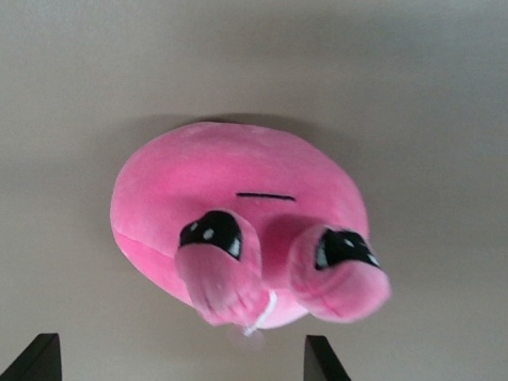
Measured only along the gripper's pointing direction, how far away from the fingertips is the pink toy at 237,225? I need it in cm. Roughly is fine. Around 5 cm.
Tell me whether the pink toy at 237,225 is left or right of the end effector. Right.
